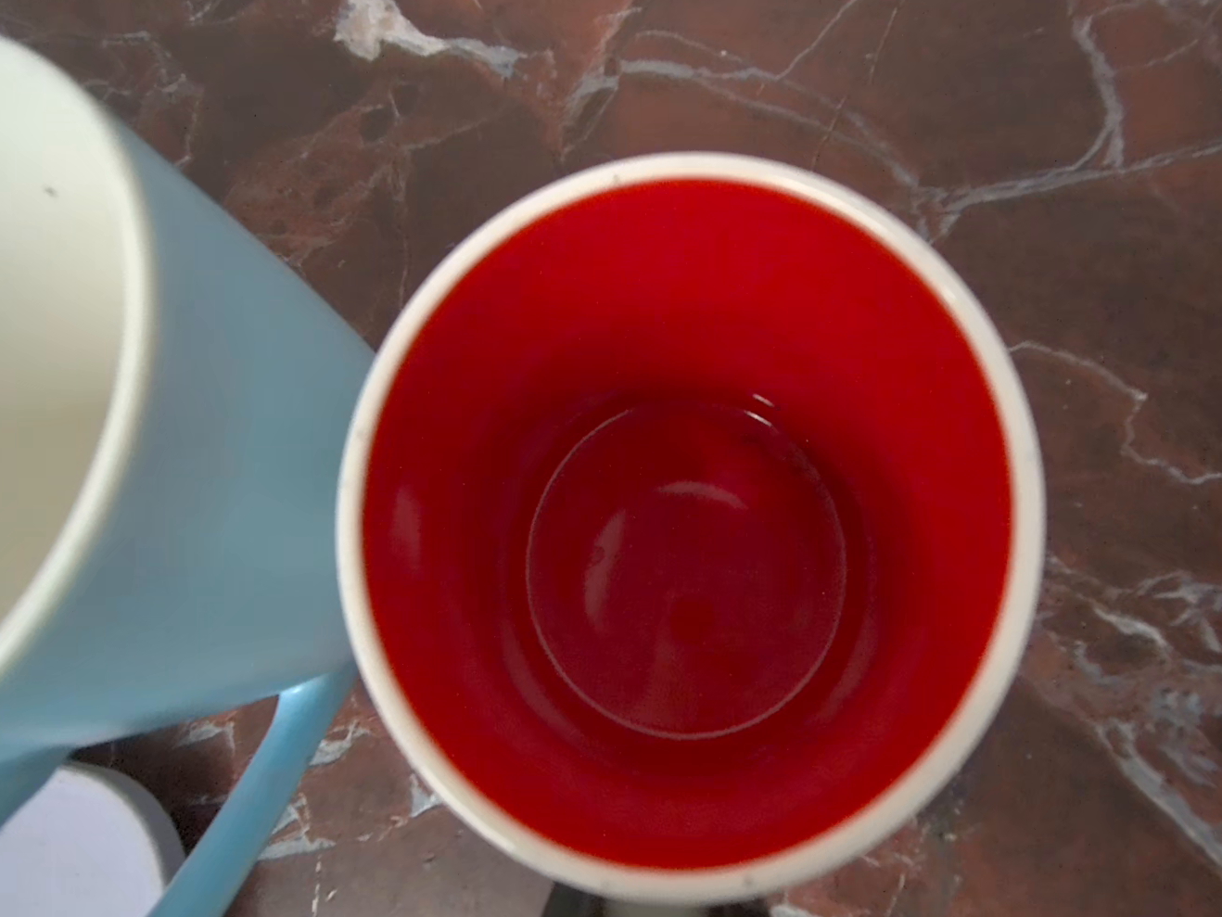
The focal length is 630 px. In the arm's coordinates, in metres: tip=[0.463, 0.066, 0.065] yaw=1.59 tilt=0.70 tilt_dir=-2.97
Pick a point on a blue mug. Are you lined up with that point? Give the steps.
Blue mug: at (240, 483)
Where the gripper would land if lowered straight down: (652, 860)
Offset right in the image ≈ -0.047 m
Offset up in the image ≈ 0.047 m
Image right, in the arm's axes = (cos(yaw), sin(yaw)) = (cos(1.59), sin(1.59)) = (-0.019, 1.000)
Image up, in the arm's axes = (-sin(yaw), cos(yaw)) = (-1.000, -0.019)
Move = offset right × image right + offset up × image up = -0.047 × (-0.019, 1.000) + 0.047 × (-1.000, -0.019) = (-0.046, -0.048) m
Goal = tip + move = (0.463, 0.066) + (-0.046, -0.048) = (0.417, 0.018) m
Length of the move = √((-0.046)² + (-0.048)²) = 0.066 m
Lined up (within 0.02 m)? 0.066 ≥ 0.02, so no
